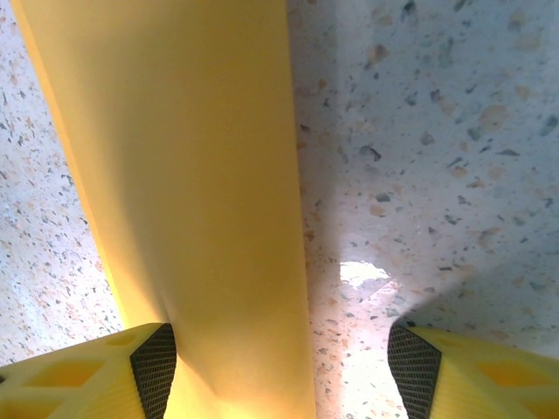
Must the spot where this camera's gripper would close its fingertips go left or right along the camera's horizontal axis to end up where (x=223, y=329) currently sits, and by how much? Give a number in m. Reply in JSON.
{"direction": "left", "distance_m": 0.017}

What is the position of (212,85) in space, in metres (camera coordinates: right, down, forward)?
(-0.014, -0.027, 0.071)

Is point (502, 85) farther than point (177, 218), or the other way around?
point (177, 218)

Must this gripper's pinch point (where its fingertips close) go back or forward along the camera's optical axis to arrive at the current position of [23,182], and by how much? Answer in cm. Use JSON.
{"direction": "forward", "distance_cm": 3.1}

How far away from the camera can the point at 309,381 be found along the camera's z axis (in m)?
0.108

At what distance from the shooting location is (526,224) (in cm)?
6.8

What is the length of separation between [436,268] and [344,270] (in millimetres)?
22

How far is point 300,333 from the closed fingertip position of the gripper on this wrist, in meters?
0.007

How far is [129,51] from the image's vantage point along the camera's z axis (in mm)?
76

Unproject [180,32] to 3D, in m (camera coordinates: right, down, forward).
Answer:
(-0.021, -0.037, 0.069)

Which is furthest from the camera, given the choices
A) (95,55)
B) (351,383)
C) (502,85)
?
(351,383)

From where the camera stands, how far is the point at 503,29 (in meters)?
0.057

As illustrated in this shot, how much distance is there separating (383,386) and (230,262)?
59mm

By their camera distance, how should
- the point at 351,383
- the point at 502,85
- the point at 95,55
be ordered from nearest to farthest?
the point at 502,85, the point at 95,55, the point at 351,383

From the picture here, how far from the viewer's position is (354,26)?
0.213 ft

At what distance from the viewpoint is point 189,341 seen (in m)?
0.102

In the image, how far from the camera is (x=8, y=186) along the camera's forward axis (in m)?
0.129

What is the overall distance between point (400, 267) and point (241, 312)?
0.042 m

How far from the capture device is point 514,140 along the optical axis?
6.3cm

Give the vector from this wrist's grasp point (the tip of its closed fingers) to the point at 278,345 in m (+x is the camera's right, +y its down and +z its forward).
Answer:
(-0.002, 0.003, 0.004)

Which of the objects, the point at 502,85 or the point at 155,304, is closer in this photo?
the point at 502,85

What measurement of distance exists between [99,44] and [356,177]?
0.068m

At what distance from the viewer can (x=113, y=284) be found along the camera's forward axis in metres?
0.128

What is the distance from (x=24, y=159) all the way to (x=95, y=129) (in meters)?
0.049

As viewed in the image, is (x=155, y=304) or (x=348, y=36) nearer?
(x=348, y=36)

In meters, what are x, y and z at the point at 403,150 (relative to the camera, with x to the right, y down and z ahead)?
(0.025, -0.013, 0.071)
